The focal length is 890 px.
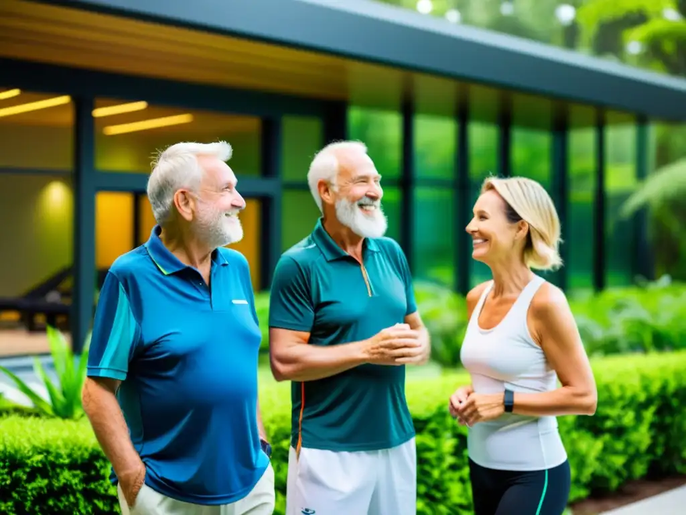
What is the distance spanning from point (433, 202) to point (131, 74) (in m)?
5.73

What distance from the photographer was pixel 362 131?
42.3ft

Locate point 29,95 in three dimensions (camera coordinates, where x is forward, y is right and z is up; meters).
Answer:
(9.36, -3.30, 1.70)

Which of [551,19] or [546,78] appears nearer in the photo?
[546,78]

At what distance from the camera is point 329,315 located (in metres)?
3.25

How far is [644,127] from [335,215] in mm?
18120

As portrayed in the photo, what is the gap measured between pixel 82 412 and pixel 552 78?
7981 mm

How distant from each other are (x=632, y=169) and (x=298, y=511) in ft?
59.9

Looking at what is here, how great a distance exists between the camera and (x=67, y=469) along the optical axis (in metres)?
4.27

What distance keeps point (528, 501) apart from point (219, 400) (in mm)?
1203

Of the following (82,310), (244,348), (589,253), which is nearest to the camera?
(244,348)

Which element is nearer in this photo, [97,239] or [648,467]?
[648,467]

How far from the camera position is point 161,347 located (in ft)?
8.49

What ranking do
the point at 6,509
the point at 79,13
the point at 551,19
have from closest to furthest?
1. the point at 6,509
2. the point at 79,13
3. the point at 551,19

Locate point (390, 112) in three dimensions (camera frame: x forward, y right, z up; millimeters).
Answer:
(13430, 722, 2176)

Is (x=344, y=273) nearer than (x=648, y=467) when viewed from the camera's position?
Yes

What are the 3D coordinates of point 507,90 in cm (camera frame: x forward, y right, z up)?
(1100, 203, 206)

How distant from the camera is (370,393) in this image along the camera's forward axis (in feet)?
10.7

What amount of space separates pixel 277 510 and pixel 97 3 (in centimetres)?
399

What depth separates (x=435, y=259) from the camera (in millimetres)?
14180

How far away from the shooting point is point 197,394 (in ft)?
8.65

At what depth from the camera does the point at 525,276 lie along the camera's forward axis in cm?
332

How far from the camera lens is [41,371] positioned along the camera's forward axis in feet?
17.8
